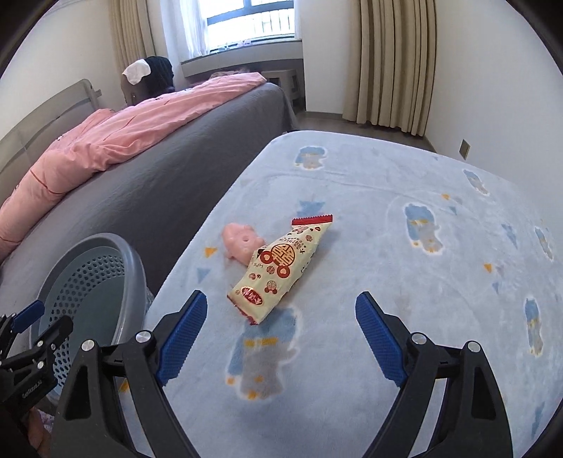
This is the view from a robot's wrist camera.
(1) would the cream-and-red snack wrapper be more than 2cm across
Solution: yes
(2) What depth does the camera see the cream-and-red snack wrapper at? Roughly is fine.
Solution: 18cm, roughly.
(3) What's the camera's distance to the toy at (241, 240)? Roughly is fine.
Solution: I'd say 20cm.
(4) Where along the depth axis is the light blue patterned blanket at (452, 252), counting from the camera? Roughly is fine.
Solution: Estimated at 20cm.
